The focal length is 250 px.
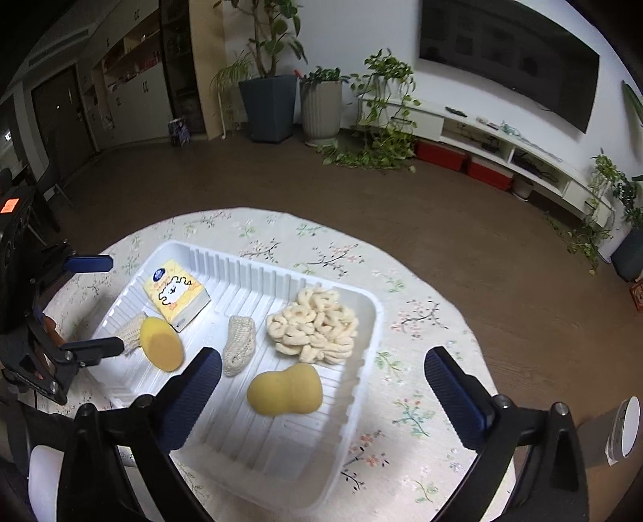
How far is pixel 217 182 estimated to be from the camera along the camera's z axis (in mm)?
1312

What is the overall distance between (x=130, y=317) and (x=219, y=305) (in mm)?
117

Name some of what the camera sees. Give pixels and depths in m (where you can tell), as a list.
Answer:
- yellow tissue pack (177,293): 0.214 m
- small white cup (623,430)
- yellow egg-shaped sponge (161,343): 0.177 m
- gourd-shaped yellow sponge (285,390): 0.154 m
- white ribbed tray (281,454): 0.151 m

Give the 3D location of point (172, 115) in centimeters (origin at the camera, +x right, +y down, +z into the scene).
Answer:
(-151.4, -165.9, 174.2)

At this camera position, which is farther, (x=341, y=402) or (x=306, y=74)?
(x=306, y=74)

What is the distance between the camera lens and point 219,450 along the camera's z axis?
0.490 ft

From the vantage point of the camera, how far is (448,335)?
213 mm

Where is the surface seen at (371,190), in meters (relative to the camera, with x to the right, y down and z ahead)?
(0.253, -0.457, 1.199)

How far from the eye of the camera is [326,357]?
0.605ft

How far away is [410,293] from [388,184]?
45.72 inches

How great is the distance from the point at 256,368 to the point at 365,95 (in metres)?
1.596

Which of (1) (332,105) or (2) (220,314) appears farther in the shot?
(1) (332,105)

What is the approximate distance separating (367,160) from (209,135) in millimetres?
1523

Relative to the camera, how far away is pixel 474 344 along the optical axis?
0.206 meters

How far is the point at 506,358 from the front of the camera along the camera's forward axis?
64.0 centimetres

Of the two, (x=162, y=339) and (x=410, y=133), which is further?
(x=410, y=133)

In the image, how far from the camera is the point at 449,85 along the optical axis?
109.0 cm

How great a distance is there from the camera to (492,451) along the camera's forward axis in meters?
0.041
